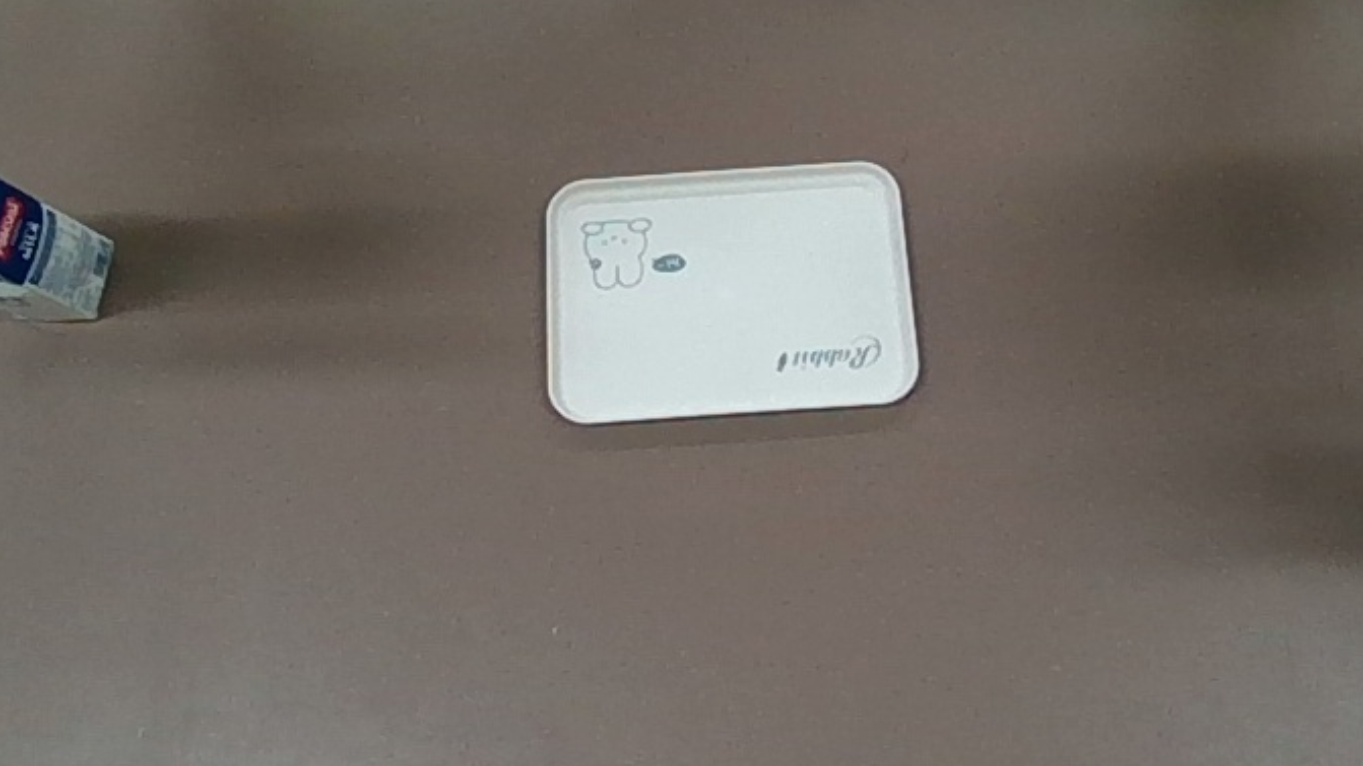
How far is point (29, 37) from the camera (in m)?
1.237
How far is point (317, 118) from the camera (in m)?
1.208
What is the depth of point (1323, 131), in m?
1.183
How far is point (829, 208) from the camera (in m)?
1.165
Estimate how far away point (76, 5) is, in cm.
125.3
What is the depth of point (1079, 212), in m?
1.162
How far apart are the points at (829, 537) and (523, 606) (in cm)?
24.7
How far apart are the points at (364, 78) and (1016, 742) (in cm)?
79.7
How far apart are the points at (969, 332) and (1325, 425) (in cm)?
29.3
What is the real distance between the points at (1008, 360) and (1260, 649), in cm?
29.2
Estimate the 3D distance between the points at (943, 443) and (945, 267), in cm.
15.7
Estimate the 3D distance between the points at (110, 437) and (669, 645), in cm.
49.6
